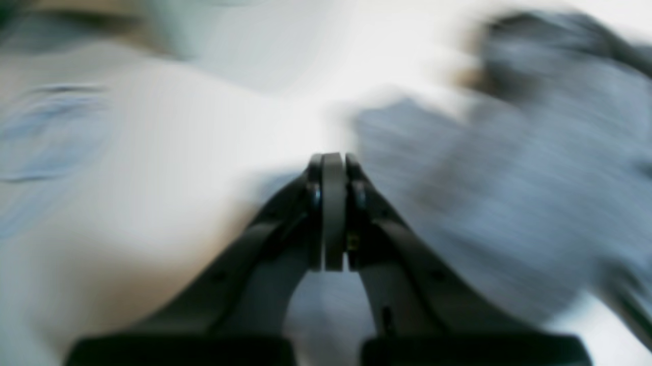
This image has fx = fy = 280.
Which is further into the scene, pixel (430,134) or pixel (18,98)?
pixel (18,98)
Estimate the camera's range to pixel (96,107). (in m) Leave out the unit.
0.301
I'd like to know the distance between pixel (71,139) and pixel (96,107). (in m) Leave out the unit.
0.043
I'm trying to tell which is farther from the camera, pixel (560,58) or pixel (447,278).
pixel (560,58)
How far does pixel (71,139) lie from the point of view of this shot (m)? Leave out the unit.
0.282
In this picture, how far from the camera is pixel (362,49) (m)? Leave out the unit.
0.283
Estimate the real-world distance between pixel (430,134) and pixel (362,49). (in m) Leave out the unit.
0.123
